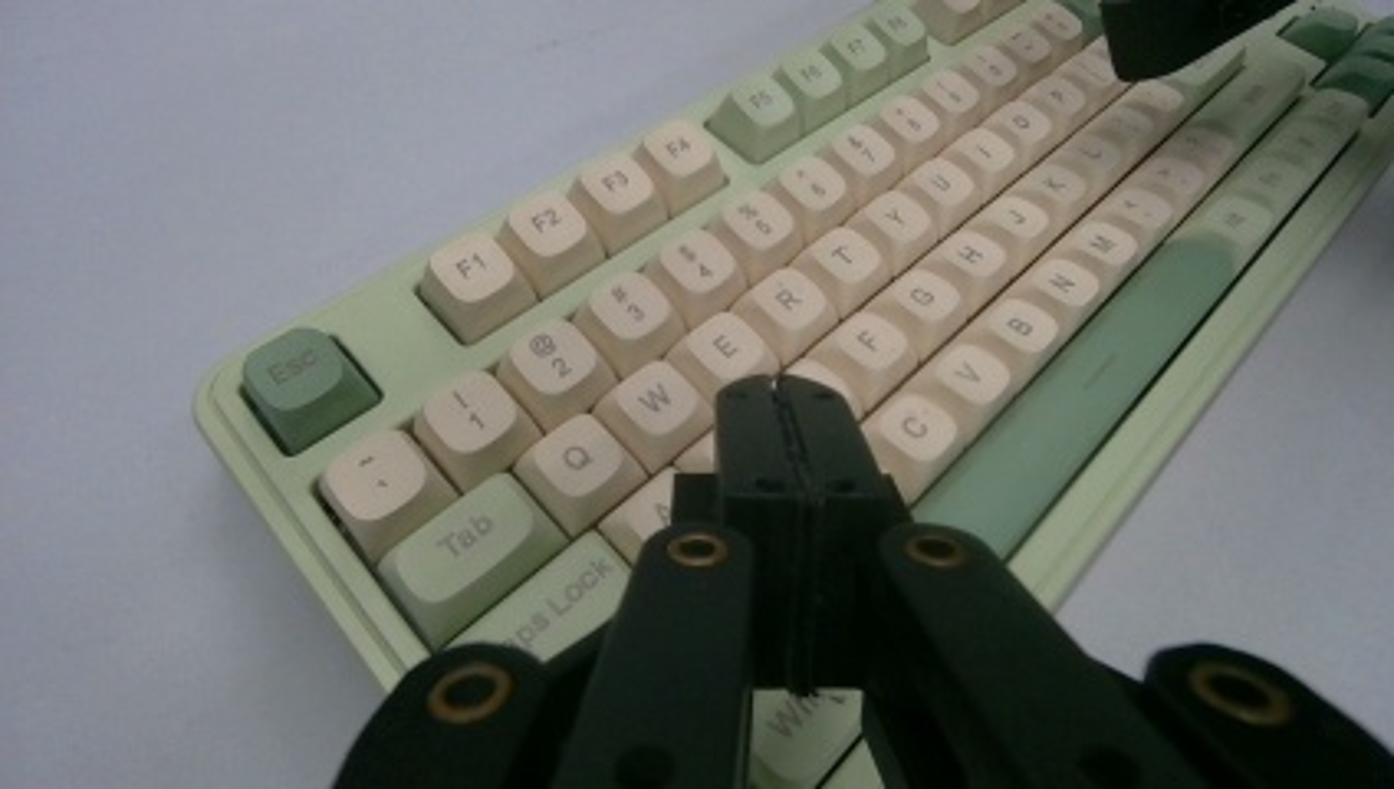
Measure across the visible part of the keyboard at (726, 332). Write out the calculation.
Actual span: about 25.7 cm
Edge pixels: (200, 398), (1309, 261)
Span in pixels = sqrt((1309 - 200)^2 + (398 - 261)^2) = 1117 px
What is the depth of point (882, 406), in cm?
14.4
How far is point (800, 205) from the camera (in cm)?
16.5
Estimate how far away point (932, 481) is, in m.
0.136
